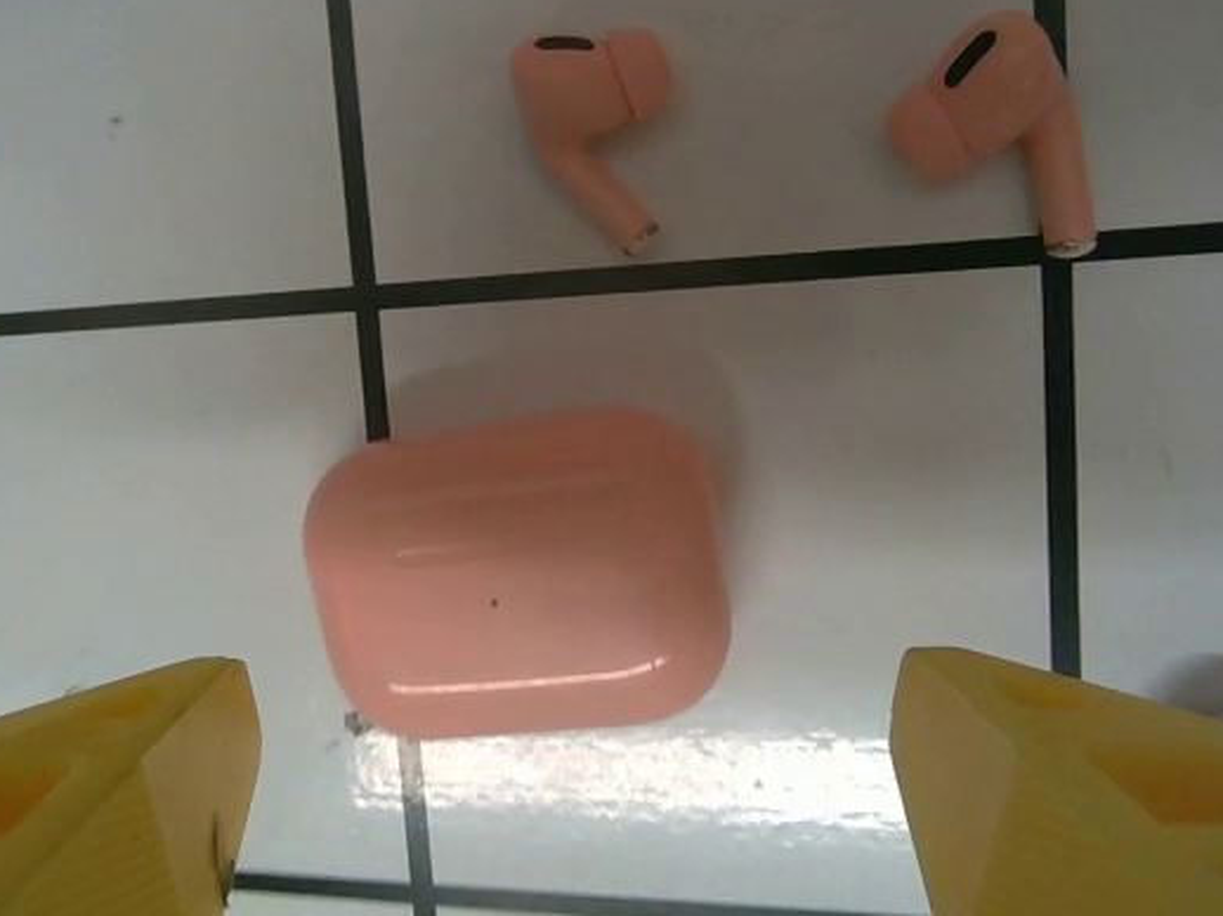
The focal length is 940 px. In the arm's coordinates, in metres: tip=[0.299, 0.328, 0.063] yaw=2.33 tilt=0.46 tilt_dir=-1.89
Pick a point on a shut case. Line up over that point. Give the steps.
Shut case: pixel (518, 570)
Going straight down, the gripper lands at: (624, 600)
Offset right in the picture ~ -0.014 m
Offset up in the picture ~ 0.004 m
Picture right, in the arm's axes = (cos(yaw), sin(yaw)) = (cos(2.33), sin(2.33)) = (-0.688, 0.725)
Picture up, in the arm's axes = (-sin(yaw), cos(yaw)) = (-0.725, -0.688)
Move = offset right * picture right + offset up * picture up = -0.014 * (-0.688, 0.725) + 0.004 * (-0.725, -0.688) = (0.007, -0.013) m
Target = tip + move = (0.299, 0.328) + (0.007, -0.013) = (0.306, 0.315) m
Distance to move = sqrt(0.007**2 + (-0.013)**2) = 0.015 m
Already lined up (within 0.02 m)? 0.015 < 0.02, so yes
